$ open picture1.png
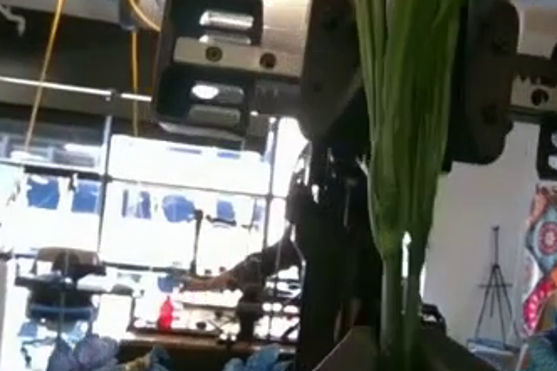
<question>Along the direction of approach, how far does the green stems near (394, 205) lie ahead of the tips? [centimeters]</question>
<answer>0.6 centimetres</answer>
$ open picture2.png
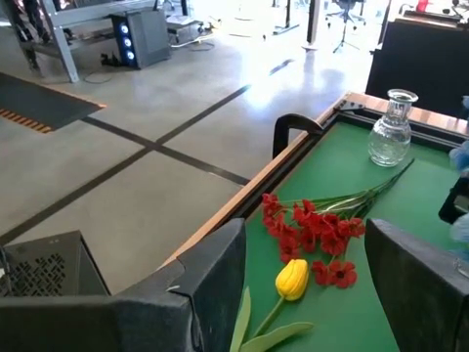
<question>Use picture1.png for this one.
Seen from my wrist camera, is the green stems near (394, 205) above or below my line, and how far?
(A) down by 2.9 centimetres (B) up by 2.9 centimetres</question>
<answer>(B)</answer>
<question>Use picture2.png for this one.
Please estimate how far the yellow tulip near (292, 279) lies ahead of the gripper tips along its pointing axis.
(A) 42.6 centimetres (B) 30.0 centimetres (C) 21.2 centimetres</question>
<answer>(C)</answer>
